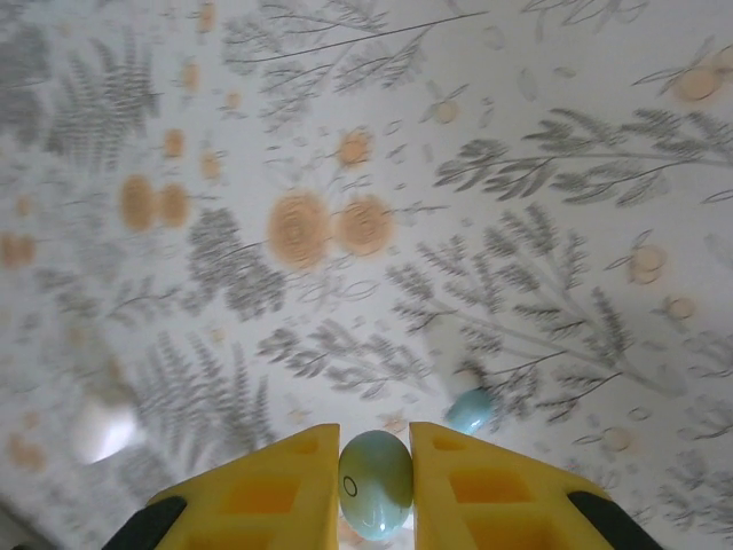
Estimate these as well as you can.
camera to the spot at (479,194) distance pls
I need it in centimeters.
about 19 cm
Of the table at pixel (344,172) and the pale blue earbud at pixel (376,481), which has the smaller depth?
the pale blue earbud
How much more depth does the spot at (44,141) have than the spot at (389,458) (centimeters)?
about 29 cm
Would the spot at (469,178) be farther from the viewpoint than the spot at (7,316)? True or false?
false
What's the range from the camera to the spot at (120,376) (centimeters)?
about 34 cm
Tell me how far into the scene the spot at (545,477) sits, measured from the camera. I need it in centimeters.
about 7 cm
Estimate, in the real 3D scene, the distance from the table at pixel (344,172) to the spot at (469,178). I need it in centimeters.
about 6 cm
